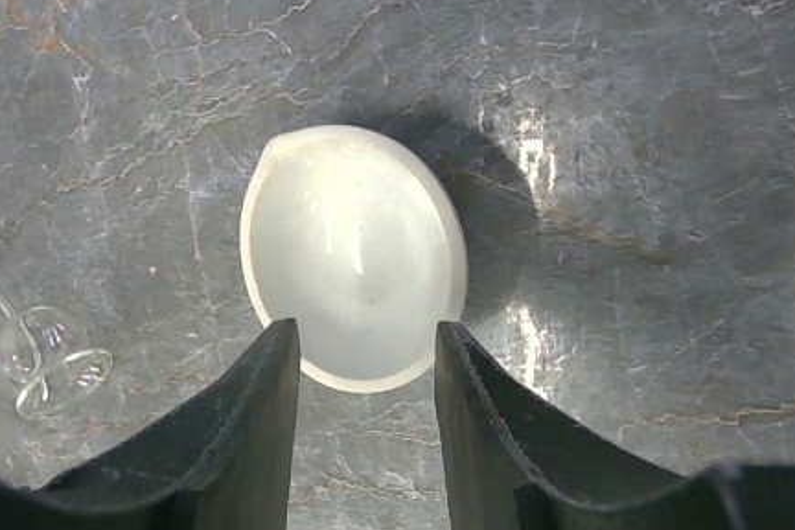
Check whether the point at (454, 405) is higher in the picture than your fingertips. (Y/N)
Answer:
N.
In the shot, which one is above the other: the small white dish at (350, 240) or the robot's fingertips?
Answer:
The small white dish at (350, 240) appears above the robot's fingertips in the shot.
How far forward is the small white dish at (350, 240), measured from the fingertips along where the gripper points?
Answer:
The small white dish at (350, 240): 1.4 inches.
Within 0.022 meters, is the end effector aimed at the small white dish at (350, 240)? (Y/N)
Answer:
Y
